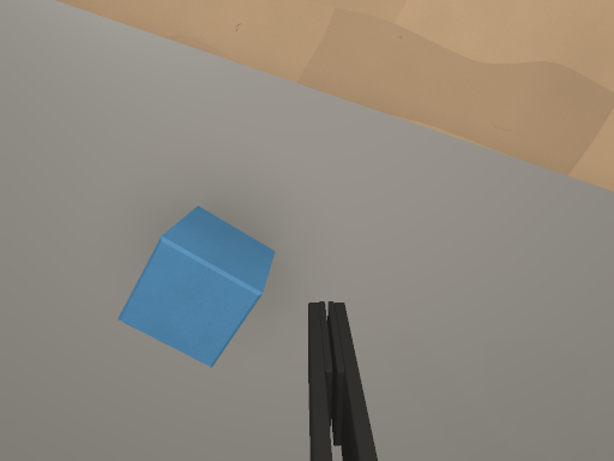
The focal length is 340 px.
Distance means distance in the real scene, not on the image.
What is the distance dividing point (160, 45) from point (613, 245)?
0.714ft

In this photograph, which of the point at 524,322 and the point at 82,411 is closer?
the point at 524,322

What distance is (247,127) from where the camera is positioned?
0.476ft

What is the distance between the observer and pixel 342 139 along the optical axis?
146mm

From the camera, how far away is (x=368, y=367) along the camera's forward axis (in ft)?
0.611

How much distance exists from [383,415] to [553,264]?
122 mm

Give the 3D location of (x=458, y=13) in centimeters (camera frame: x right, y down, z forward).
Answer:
(5.8, -8.3, 13.1)

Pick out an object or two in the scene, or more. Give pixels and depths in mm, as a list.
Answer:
- block (199, 286): 125 mm

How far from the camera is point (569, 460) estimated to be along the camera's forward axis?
0.674 feet

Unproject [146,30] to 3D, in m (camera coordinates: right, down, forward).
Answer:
(-0.064, -0.080, 0.136)

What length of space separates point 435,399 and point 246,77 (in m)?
0.193

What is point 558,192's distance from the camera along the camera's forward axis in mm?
151

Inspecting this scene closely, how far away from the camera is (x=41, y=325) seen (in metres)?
0.183

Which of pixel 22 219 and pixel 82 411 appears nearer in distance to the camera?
pixel 22 219

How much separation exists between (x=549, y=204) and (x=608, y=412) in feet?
0.444

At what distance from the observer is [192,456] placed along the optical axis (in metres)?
0.214

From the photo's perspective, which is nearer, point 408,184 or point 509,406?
point 408,184

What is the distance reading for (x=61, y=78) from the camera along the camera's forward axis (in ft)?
0.461
